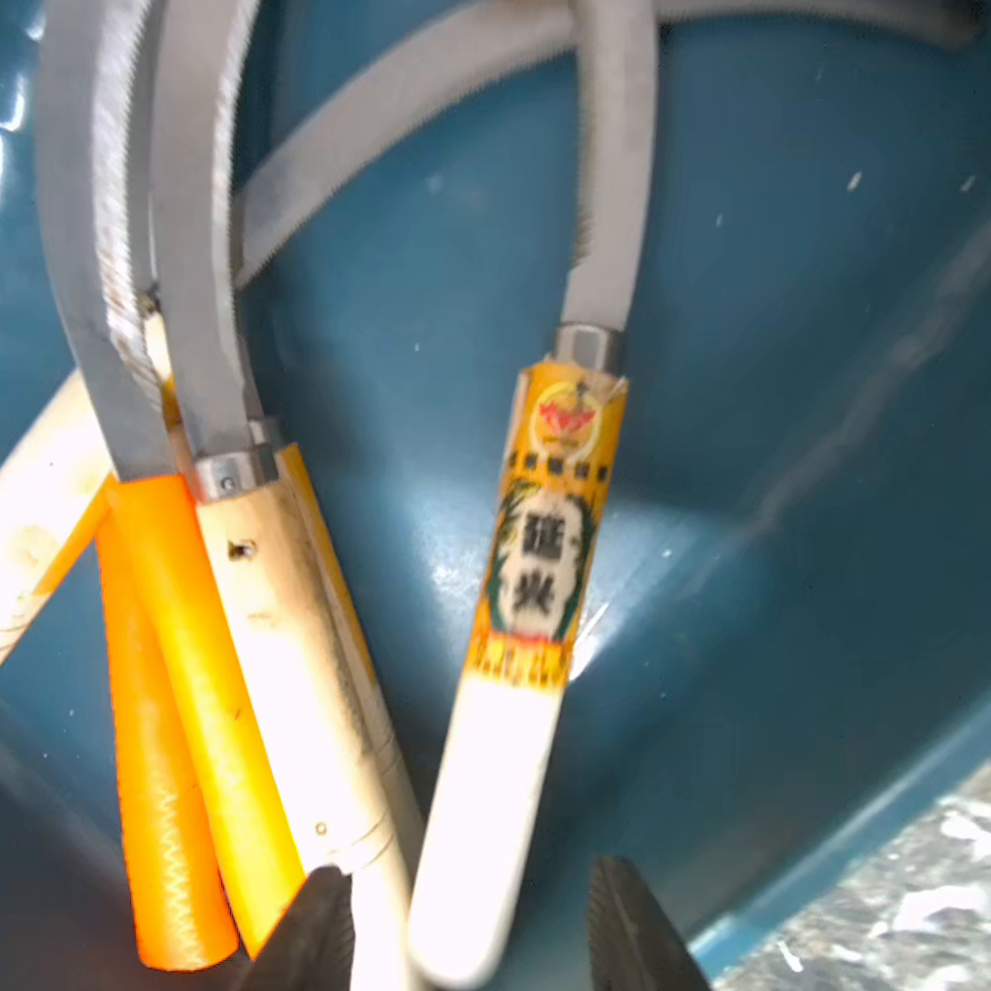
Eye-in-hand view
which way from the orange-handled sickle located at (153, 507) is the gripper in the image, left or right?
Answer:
right
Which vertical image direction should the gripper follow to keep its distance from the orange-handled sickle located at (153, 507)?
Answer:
down
